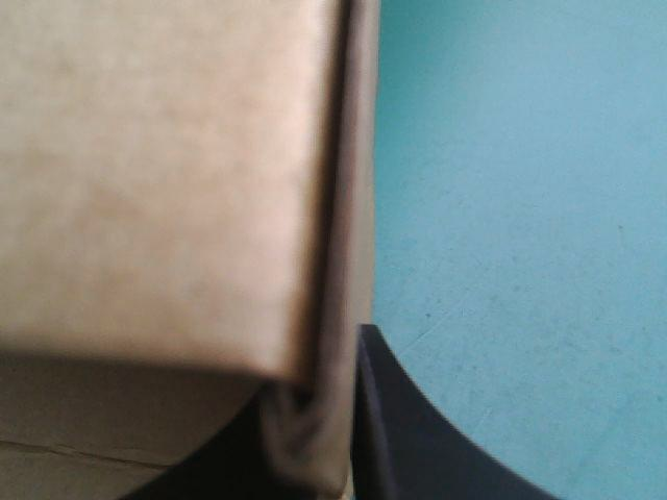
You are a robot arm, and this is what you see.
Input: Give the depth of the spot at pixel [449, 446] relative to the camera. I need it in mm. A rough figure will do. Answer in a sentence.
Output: It's roughly 73 millimetres from the lens.
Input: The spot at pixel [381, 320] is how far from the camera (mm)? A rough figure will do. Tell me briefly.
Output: Roughly 252 millimetres.
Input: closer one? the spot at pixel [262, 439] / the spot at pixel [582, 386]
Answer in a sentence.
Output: Pretty sure it's the spot at pixel [262, 439].
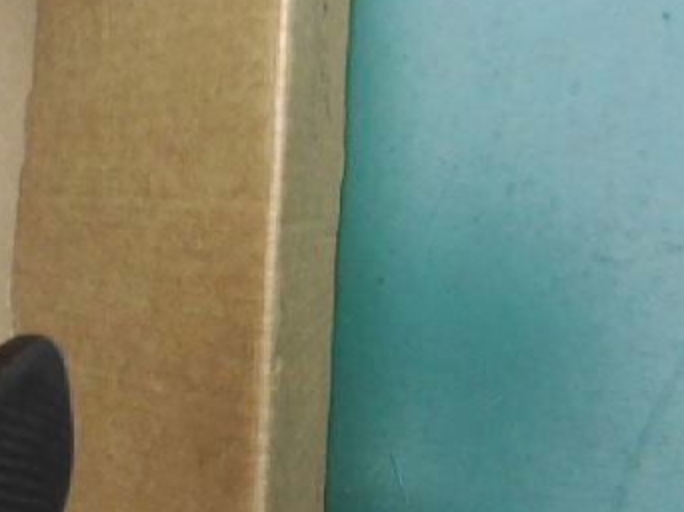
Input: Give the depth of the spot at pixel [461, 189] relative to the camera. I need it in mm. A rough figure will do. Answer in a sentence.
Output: It's roughly 293 millimetres from the lens.
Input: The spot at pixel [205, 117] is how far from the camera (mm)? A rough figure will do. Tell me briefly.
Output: Roughly 211 millimetres.
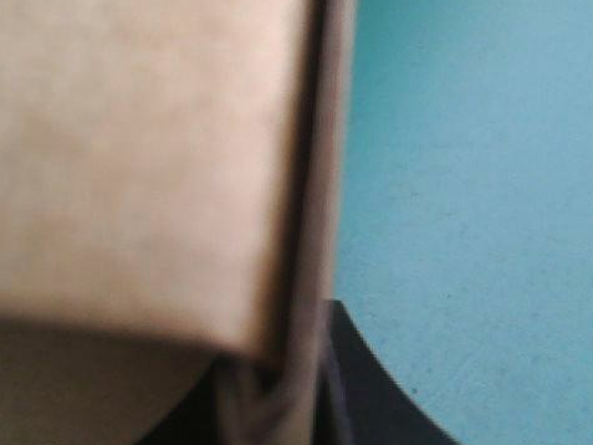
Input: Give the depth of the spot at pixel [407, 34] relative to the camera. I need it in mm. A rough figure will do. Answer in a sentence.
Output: It's roughly 307 millimetres from the lens.
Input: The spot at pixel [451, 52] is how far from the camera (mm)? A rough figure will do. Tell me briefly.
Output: Roughly 302 millimetres.
